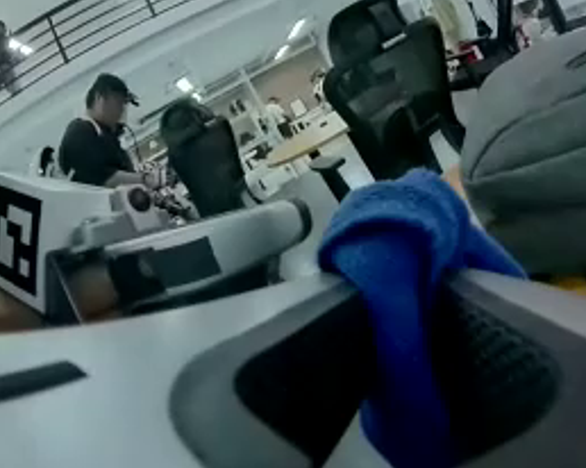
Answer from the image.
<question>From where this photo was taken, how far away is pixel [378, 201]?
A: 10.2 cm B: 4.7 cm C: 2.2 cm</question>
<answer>A</answer>
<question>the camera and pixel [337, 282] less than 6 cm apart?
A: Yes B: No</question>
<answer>B</answer>
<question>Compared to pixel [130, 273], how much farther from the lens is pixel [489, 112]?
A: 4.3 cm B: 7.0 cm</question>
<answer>B</answer>
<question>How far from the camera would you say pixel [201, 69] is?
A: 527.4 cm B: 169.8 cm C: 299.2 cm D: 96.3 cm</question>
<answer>A</answer>
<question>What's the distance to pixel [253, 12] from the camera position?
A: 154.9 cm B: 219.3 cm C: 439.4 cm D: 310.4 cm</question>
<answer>C</answer>
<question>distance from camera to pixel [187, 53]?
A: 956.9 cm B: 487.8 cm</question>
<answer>B</answer>
